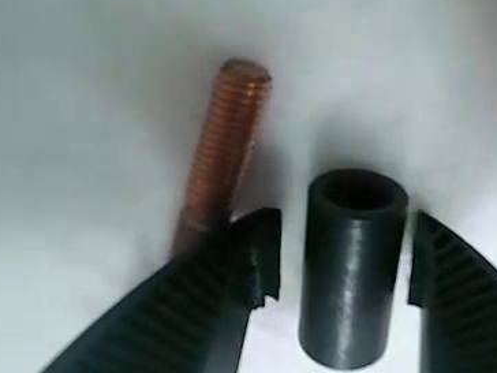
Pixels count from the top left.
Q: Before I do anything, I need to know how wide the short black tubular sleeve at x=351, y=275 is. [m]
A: approximately 0.019 m
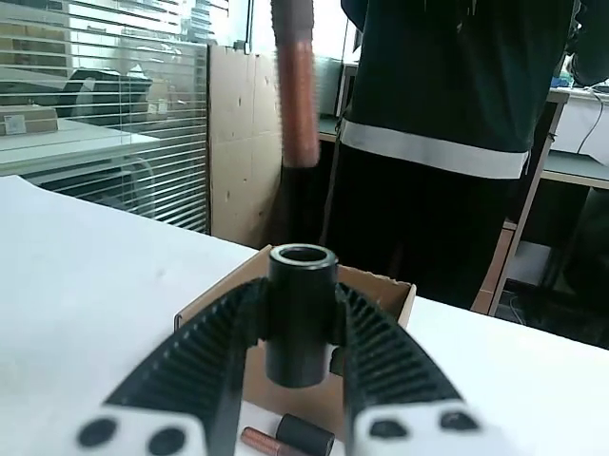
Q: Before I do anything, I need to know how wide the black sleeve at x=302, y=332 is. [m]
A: approximately 0.020 m
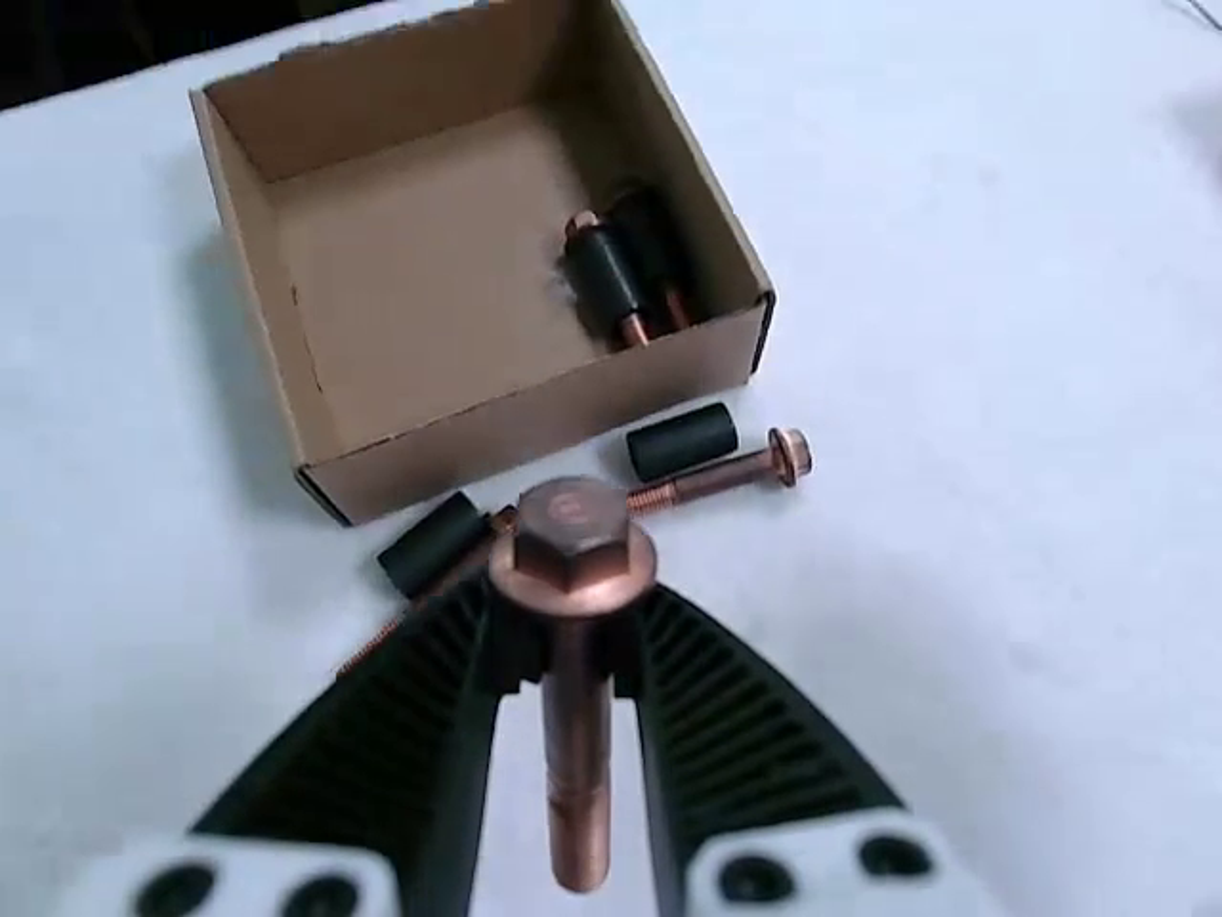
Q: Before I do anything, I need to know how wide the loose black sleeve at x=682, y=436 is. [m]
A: approximately 0.018 m
